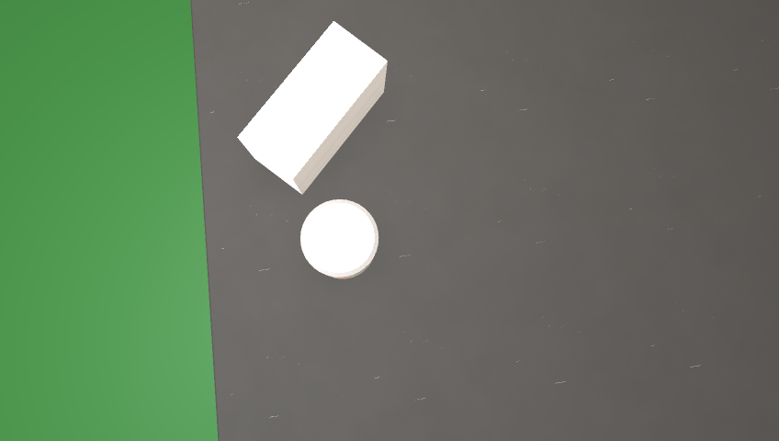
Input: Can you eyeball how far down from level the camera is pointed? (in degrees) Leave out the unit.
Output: 82
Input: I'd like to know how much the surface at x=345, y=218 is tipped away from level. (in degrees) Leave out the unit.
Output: 0
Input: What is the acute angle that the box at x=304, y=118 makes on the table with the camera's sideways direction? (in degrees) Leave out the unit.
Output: 53
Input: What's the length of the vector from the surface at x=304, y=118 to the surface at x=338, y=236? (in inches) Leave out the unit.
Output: 5
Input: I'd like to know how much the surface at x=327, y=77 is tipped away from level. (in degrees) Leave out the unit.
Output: 0
